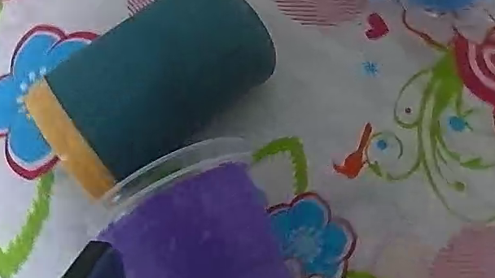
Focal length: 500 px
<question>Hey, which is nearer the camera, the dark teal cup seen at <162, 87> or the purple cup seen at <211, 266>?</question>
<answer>the purple cup</answer>
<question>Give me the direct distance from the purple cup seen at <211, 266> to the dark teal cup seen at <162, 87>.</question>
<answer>approx. 80 mm</answer>
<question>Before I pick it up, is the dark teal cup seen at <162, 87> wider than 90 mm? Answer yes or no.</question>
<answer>no</answer>
